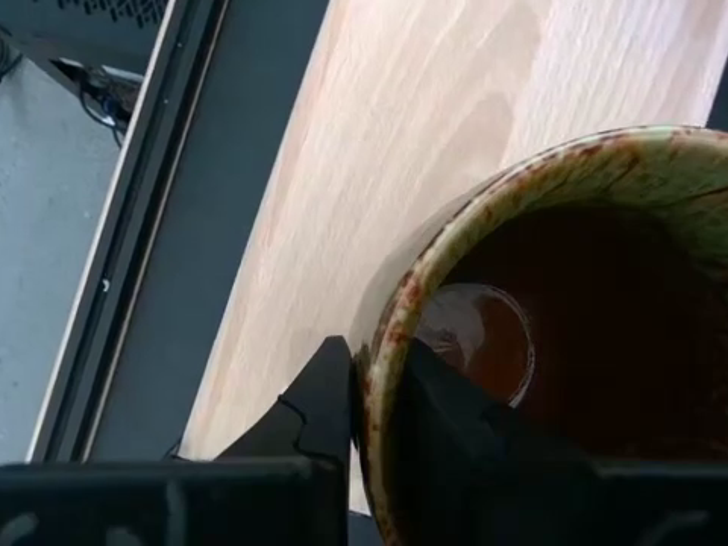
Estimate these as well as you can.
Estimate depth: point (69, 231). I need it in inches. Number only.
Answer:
42.2
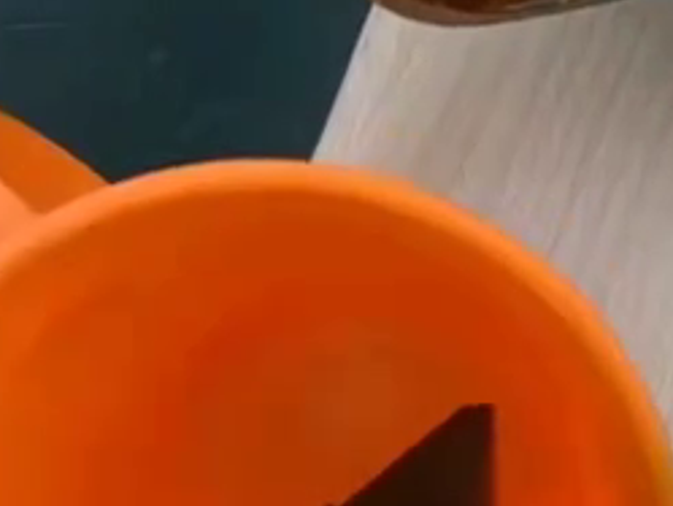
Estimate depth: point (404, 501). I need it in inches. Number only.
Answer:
3.0
